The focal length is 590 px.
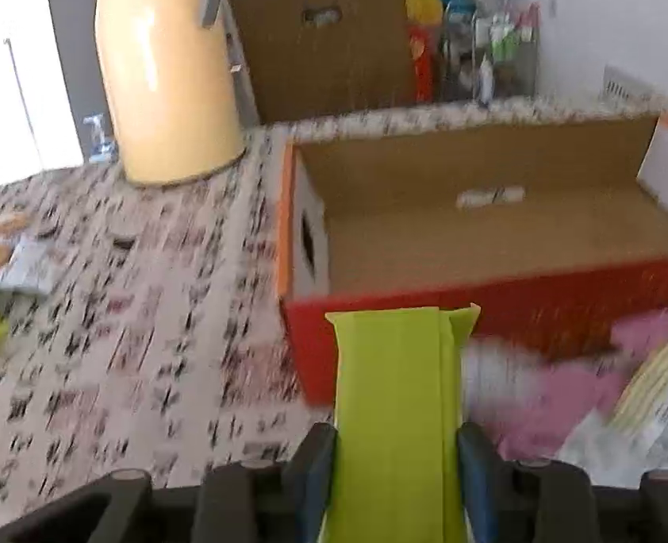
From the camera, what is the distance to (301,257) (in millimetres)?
352

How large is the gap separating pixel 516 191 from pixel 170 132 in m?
0.347

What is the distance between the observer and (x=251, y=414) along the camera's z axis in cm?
31.0

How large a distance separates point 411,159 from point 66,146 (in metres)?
2.642

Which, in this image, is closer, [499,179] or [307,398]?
[307,398]

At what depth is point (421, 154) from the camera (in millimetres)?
471

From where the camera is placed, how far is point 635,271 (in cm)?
26.8

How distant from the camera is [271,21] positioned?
1.144m

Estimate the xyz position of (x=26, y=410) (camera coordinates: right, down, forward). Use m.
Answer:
(-0.196, 0.085, 0.331)

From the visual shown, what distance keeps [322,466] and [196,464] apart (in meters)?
0.187

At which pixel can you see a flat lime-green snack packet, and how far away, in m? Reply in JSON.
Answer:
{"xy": [398, 397], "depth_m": 0.144}

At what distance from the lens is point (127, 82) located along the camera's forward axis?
56.1cm

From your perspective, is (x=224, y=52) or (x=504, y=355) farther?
(x=224, y=52)

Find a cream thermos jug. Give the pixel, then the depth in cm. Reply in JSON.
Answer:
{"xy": [164, 40], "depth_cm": 54.0}

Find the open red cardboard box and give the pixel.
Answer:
(489, 310)

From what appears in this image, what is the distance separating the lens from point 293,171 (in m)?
0.407

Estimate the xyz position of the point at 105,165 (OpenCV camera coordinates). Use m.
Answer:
(-0.287, -0.132, 0.696)

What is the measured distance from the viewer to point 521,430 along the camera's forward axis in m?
0.247

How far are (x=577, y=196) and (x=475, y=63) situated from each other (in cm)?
177.2

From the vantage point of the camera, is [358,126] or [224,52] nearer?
[224,52]
